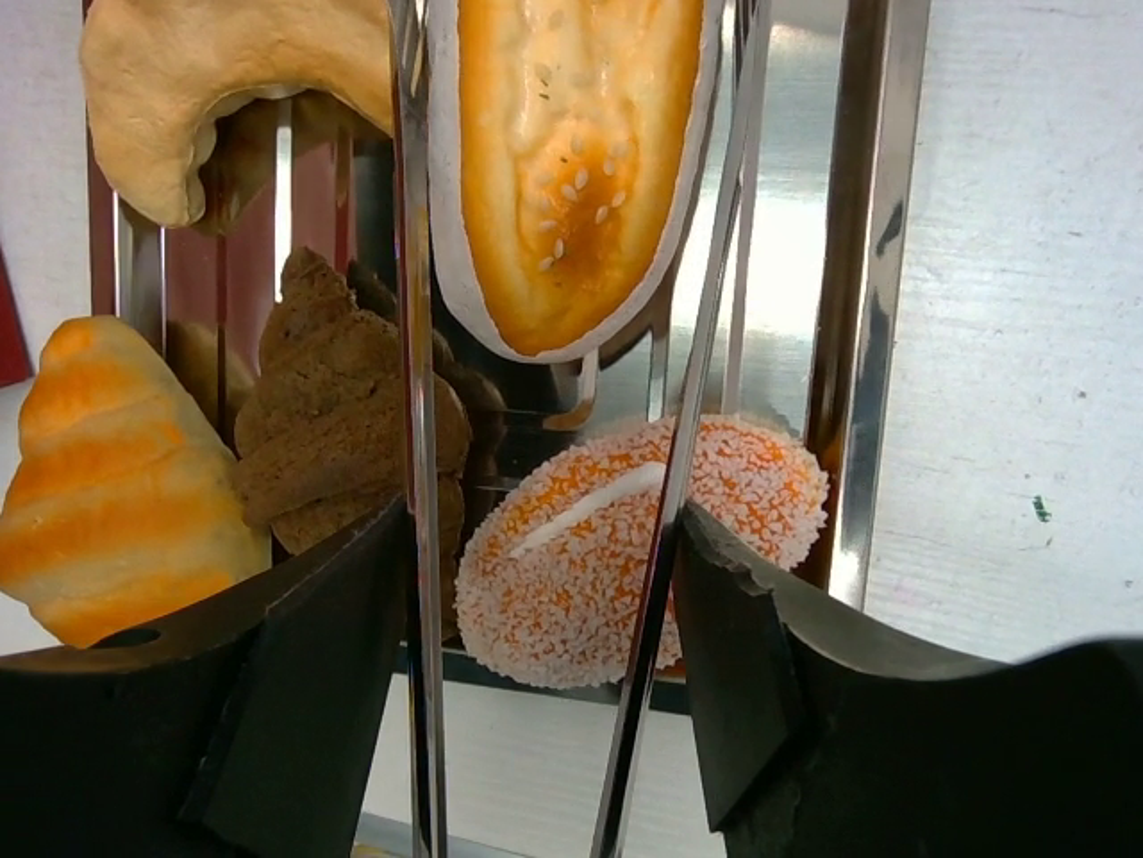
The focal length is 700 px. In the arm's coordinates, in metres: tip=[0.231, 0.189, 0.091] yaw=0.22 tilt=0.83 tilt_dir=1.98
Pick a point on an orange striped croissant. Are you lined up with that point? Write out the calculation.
Orange striped croissant: pixel (125, 531)
Going straight down, the gripper lands at: (573, 493)
Gap right in the image ≈ -0.126 m
Gap up in the image ≈ -0.014 m
Image right, in the arm's axes = (cos(yaw), sin(yaw)) = (cos(0.22), sin(0.22)) = (0.976, 0.218)
Image up, in the arm's axes = (-sin(yaw), cos(yaw)) = (-0.218, 0.976)
Move = gap right * image right + gap up * image up = -0.126 * (0.976, 0.218) + (-0.014) * (-0.218, 0.976) = (-0.120, -0.041) m
Target = tip + move = (0.231, 0.189) + (-0.120, -0.041) = (0.111, 0.148) m
Length of the move = sqrt((-0.120)^2 + (-0.041)^2) = 0.127 m
Lined up (within 0.02 m)? 0.127 >= 0.02, so no
